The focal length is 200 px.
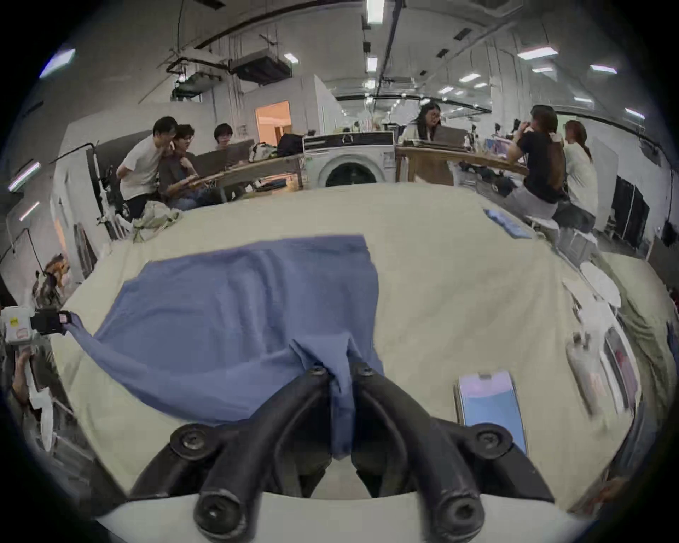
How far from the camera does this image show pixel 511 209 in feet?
3.171

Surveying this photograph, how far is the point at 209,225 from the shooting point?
2.216 feet

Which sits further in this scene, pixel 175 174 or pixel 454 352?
pixel 175 174

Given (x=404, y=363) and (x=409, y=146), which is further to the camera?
(x=409, y=146)

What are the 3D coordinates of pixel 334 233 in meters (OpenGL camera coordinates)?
(-0.013, 0.090, -0.464)

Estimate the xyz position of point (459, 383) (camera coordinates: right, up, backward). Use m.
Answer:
(0.123, -0.113, -0.161)

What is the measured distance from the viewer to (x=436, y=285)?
0.286 metres

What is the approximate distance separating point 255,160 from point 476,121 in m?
7.105

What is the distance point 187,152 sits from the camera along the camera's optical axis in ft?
4.418

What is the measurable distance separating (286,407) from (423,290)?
263mm

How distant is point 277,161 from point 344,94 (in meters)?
7.027

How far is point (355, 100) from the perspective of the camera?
5.495 m

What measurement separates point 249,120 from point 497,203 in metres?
6.682

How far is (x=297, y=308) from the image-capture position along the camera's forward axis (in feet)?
0.823

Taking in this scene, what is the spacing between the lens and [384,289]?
0.293 metres

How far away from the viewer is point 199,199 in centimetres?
140.4

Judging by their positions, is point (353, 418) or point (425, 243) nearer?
point (353, 418)
